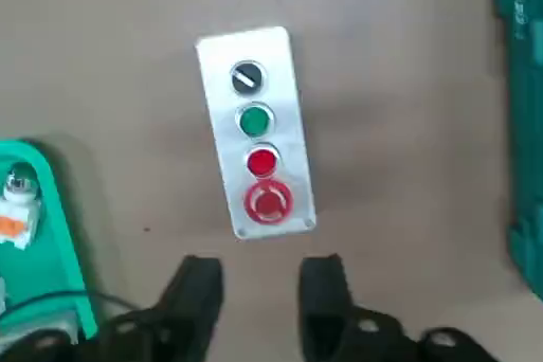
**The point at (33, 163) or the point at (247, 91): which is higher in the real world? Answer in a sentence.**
The point at (247, 91) is higher.

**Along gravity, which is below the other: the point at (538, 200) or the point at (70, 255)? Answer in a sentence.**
It's the point at (70, 255).

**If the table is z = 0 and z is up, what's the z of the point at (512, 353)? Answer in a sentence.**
Its height is 0 millimeters.

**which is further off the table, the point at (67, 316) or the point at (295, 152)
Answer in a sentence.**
It's the point at (295, 152).

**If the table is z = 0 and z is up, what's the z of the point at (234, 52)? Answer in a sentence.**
Its height is 68 millimeters.

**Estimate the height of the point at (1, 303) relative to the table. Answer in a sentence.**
It's 18 millimeters up.

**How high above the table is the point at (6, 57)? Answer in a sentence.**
It's 0 millimeters up.

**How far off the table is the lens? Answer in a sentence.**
It's 393 millimeters up.

